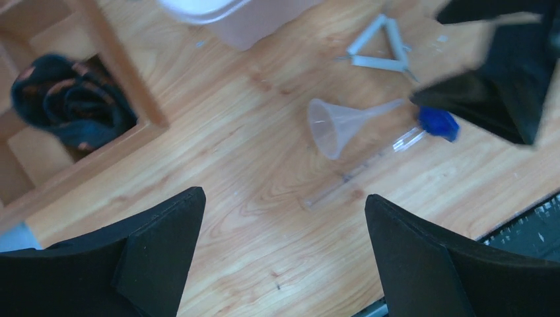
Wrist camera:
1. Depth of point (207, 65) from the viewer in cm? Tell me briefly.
Approximately 32 cm.
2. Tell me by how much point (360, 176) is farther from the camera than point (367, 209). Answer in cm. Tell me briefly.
18 cm, approximately.
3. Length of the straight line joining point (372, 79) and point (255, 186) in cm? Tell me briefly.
Just about 18 cm.
